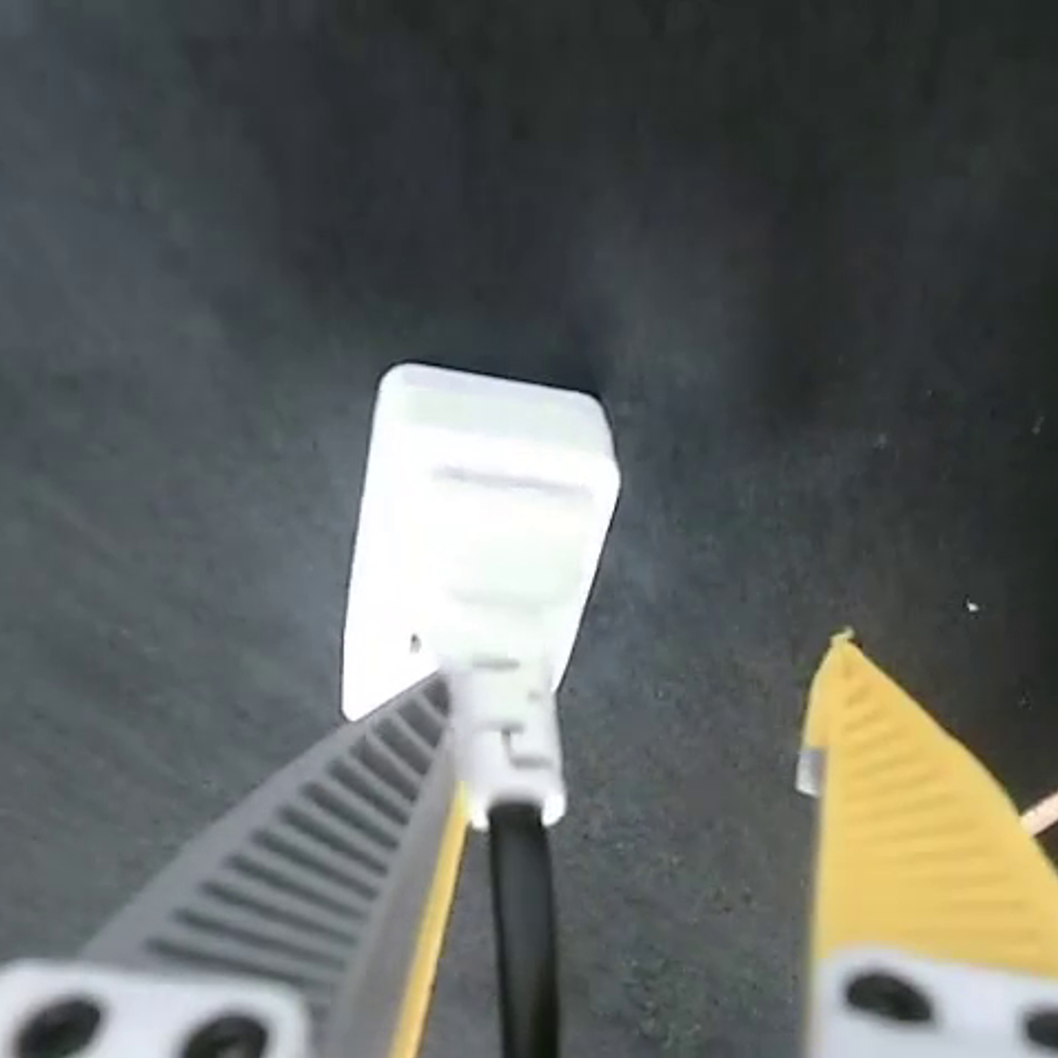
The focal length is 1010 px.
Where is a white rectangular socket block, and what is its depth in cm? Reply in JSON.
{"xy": [493, 475], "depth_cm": 11.9}
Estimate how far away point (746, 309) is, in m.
0.133
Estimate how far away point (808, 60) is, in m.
0.118
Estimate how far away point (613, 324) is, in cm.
13.3
